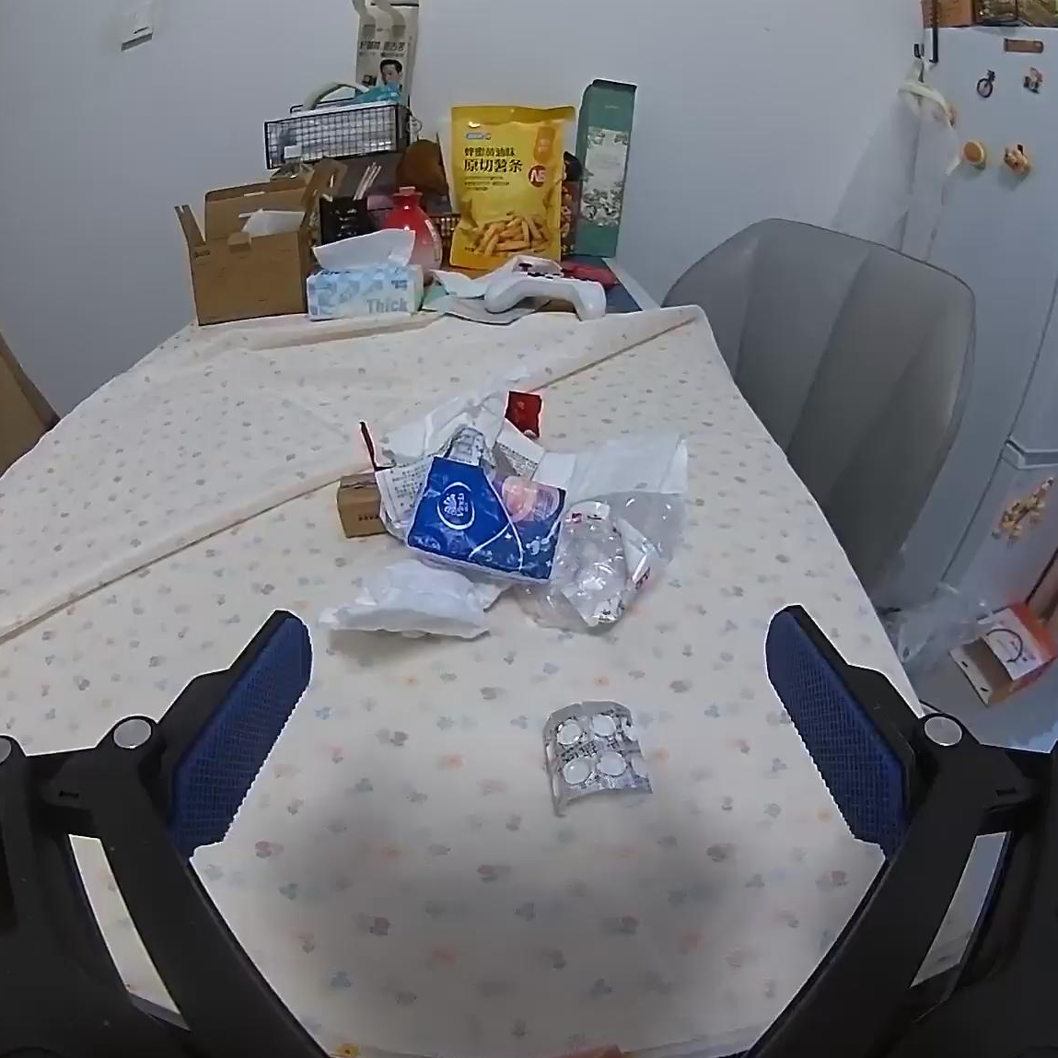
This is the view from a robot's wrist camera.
Measured from the camera, the farther of the pill blister at (593, 752) and the yellow snack bag at (506, 154) is the yellow snack bag.
The distance between the camera and the blue tissue packet at (496, 524) comes out to 286 millimeters.
The physical width of the blue tissue packet at (496, 524) comes out to 73 millimeters.
